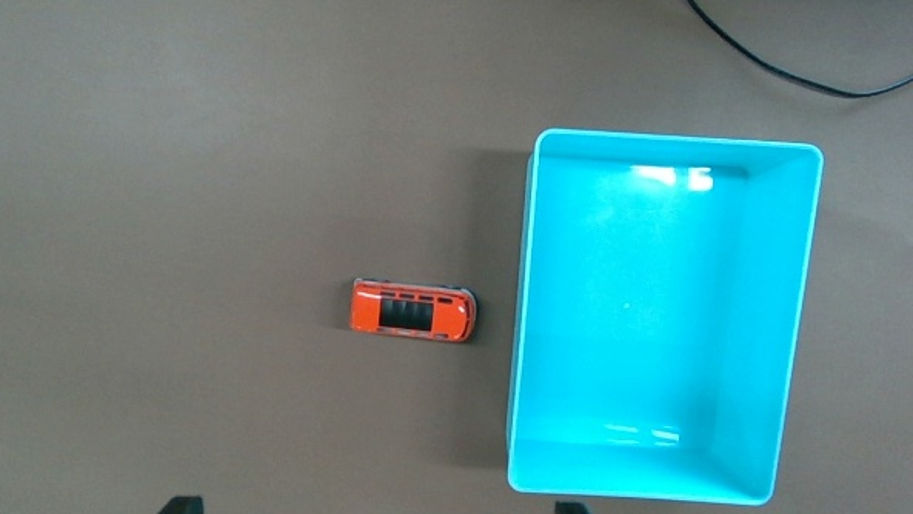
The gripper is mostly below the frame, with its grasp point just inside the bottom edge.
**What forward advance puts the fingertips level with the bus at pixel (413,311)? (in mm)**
402

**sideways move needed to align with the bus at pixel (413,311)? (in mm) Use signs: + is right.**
5

